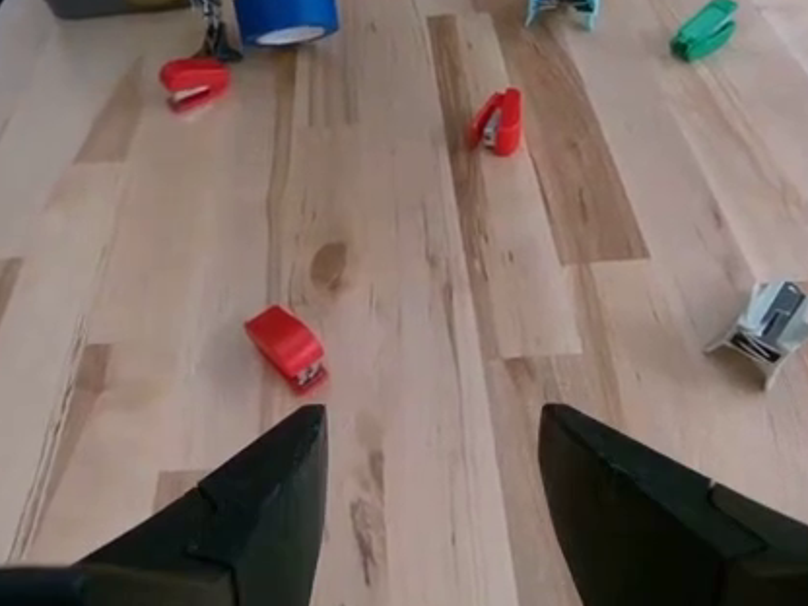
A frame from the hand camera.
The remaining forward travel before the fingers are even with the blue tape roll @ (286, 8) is 31.5 cm.
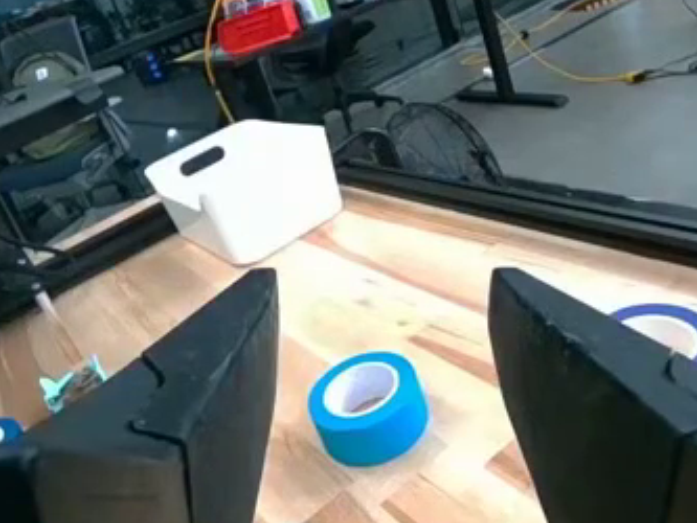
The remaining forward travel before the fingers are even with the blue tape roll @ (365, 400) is 20.8 cm.
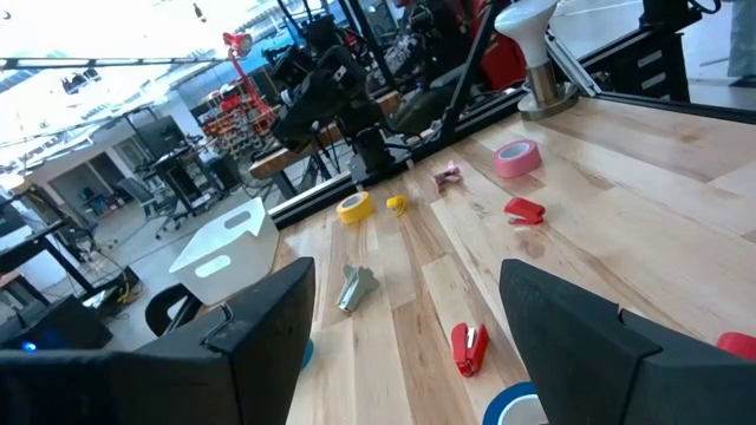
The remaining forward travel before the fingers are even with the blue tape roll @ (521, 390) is 8.3 cm.
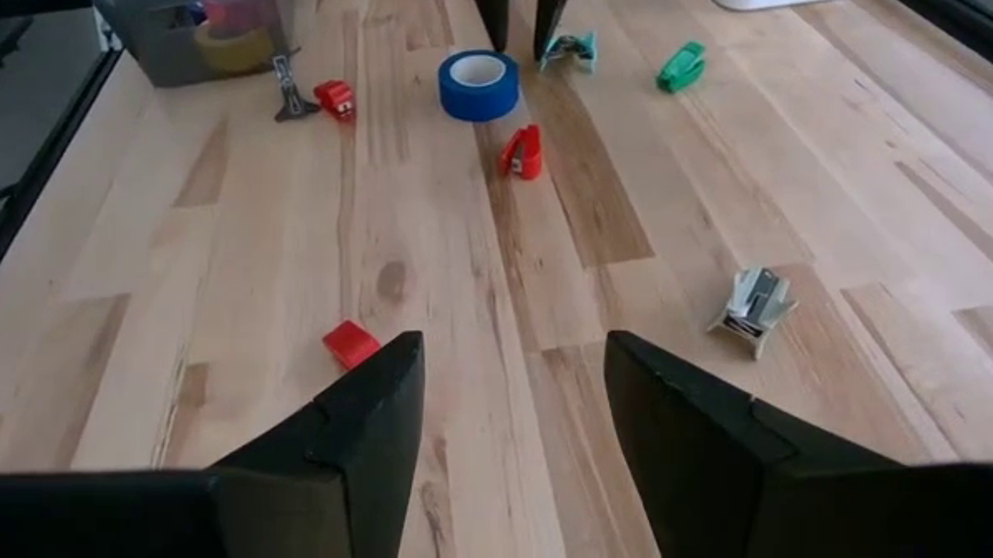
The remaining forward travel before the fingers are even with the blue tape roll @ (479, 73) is 35.6 cm.
